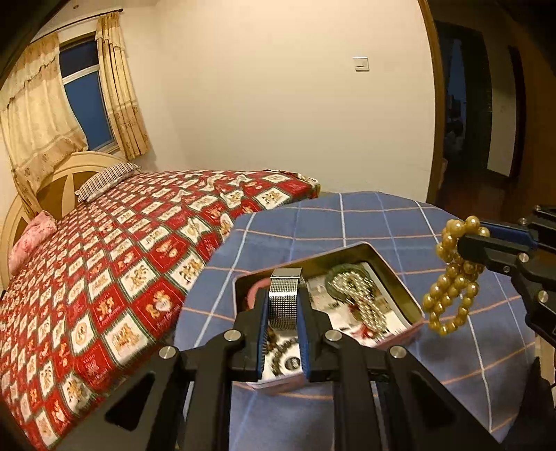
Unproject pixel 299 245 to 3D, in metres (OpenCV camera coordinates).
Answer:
(0.034, 0.012, 0.384)

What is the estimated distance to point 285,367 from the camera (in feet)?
0.702

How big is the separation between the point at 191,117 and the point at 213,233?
1996 millimetres

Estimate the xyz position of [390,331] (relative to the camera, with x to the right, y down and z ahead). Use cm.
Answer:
(13.5, 11.3, 21.9)

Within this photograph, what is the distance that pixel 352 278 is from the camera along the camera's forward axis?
0.264 metres

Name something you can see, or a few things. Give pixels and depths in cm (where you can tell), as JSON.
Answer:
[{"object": "open pink tin box", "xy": [403, 288], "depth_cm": 22.1}, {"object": "silver mesh watch band", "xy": [283, 300]}, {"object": "blue plaid tablecloth", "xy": [365, 222], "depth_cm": 40.7}, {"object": "light switch", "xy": [361, 64], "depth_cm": 89.0}, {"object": "gold bead necklace", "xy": [452, 278]}]

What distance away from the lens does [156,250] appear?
0.426m

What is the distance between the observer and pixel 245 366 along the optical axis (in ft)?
0.224

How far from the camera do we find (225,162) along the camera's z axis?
78.06 inches

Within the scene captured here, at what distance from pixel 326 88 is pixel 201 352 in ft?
4.887

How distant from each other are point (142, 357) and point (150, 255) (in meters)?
0.230

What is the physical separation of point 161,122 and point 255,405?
258.3cm

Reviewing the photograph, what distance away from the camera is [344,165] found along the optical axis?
139.9cm

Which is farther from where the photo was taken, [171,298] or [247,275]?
[171,298]

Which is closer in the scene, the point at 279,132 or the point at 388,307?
the point at 388,307

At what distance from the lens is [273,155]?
5.414 feet

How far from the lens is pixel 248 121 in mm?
1557

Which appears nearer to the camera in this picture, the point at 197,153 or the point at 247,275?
the point at 247,275
